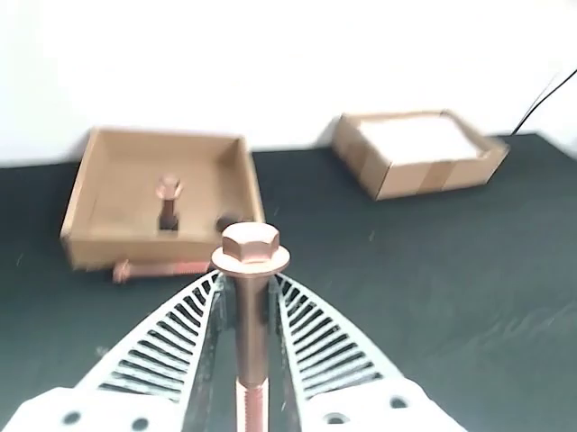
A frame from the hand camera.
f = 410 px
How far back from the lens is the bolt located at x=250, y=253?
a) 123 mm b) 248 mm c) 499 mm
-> a
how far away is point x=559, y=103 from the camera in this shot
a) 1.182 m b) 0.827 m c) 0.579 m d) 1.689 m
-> b
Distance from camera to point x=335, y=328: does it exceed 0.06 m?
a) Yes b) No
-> a
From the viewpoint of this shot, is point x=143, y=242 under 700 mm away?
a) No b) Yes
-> b
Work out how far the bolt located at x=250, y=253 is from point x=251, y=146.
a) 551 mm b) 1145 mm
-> a
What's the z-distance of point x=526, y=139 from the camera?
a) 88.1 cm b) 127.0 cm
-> a
